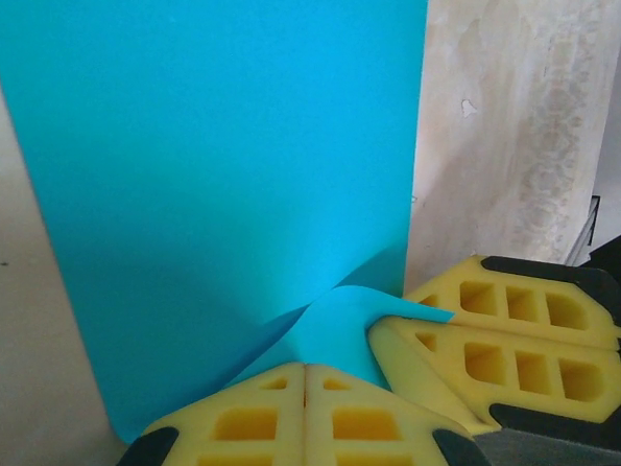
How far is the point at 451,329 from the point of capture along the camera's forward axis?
0.115 metres

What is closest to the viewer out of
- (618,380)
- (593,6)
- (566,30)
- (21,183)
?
(21,183)

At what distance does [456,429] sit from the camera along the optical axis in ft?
0.212

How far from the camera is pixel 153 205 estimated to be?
2.60 inches

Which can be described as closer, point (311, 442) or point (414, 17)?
point (311, 442)

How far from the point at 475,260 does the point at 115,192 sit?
10.7 cm

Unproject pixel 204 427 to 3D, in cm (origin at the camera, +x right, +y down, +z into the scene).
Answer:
(-1.7, 3.1, 6.4)

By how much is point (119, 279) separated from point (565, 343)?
4.42 inches

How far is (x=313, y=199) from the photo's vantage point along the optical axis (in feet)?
0.318

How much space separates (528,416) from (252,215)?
82 millimetres

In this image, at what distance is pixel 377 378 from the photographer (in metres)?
0.120

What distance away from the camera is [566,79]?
281 millimetres

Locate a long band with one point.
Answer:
(215, 169)

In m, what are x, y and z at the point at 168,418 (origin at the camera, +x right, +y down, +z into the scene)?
(-0.024, 0.031, 0.067)

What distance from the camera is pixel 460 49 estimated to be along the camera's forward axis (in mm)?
142

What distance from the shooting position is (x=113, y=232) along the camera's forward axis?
61 millimetres

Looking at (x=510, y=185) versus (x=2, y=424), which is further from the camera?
(x=510, y=185)

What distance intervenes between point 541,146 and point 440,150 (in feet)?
0.512
